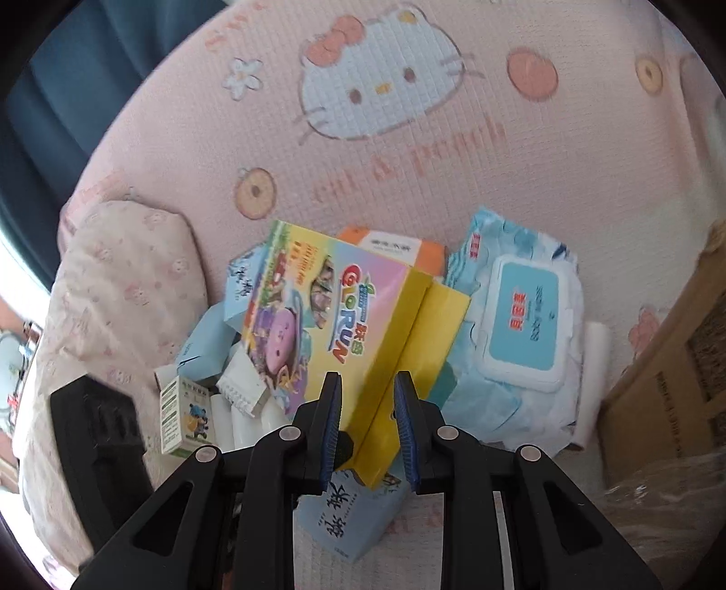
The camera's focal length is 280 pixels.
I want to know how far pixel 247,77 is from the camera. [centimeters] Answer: About 22.5 centimeters
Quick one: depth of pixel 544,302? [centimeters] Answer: About 15.8 centimeters
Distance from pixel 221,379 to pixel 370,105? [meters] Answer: About 0.315 meters
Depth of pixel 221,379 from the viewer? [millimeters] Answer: About 252 millimeters
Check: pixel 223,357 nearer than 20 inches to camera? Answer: Yep
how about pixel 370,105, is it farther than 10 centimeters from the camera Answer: Yep
